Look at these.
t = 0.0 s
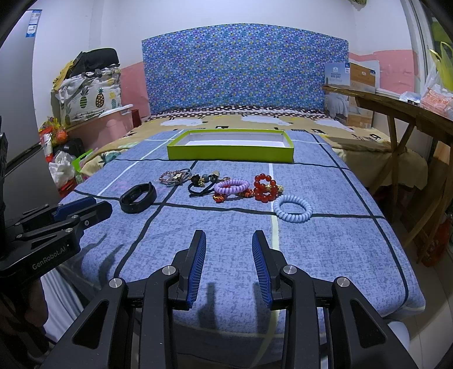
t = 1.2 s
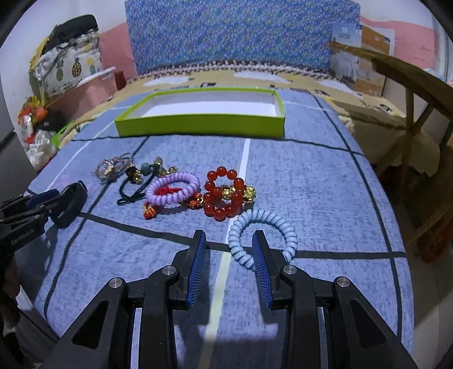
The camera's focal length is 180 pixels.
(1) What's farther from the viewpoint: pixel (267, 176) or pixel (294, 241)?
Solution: pixel (267, 176)
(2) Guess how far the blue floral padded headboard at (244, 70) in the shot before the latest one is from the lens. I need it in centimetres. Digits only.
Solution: 134.3
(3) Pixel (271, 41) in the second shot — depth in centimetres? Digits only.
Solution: 104.1
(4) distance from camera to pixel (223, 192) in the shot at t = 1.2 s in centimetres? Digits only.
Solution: 15.3
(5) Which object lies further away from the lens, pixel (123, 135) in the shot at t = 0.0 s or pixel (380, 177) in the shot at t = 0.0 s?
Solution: pixel (123, 135) in the shot at t = 0.0 s
